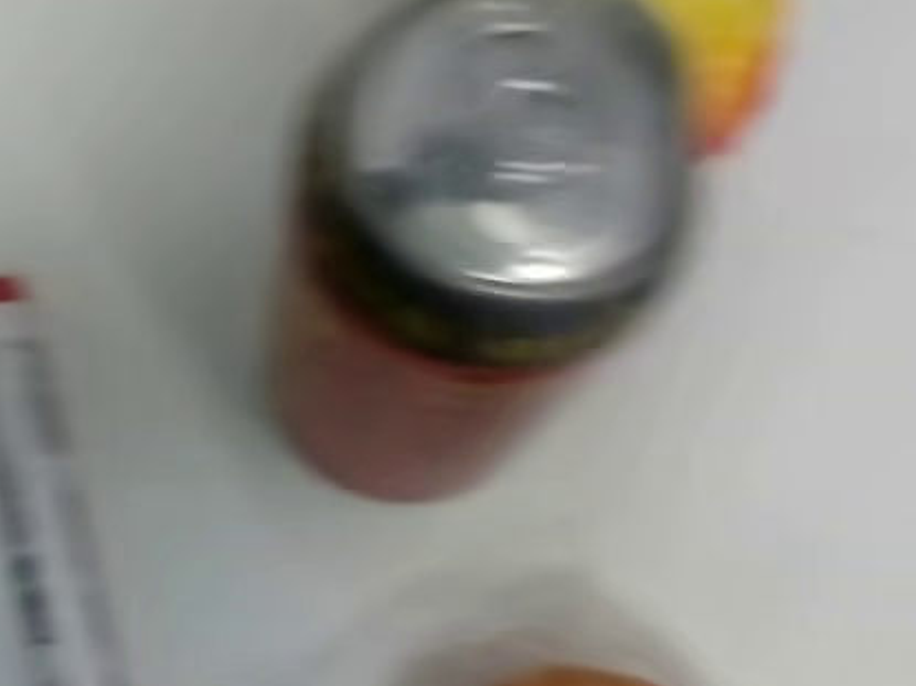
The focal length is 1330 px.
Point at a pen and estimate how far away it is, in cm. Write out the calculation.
Pixel: (56, 609)
Edges: (21, 632), (111, 610)
Size in the image = √((111 - 21)² + (632 - 610)²) = 93 px
Actual size ≈ 1.8 cm
Depth = focal length · actual size / size in the image = 1330 · 1.8 / 93 = 25.7 cm
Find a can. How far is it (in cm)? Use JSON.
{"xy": [475, 210], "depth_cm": 18.5}
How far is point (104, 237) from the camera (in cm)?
29.1
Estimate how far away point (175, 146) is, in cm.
29.8
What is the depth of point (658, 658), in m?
0.286
